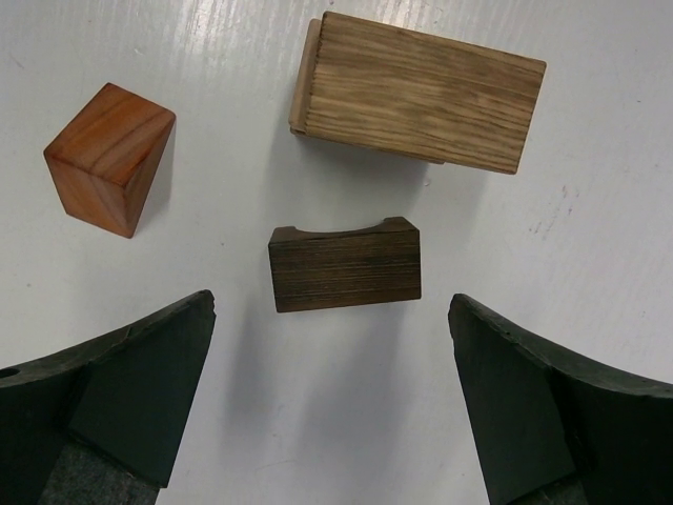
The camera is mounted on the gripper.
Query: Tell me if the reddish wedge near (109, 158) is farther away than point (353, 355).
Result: Nope
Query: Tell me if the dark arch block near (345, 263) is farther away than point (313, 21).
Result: Yep
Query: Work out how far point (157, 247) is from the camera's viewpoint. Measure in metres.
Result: 0.186 metres
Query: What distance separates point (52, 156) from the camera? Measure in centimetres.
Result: 14.6 centimetres
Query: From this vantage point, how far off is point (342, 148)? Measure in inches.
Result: 7.1 inches
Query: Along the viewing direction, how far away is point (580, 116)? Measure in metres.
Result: 0.184 metres
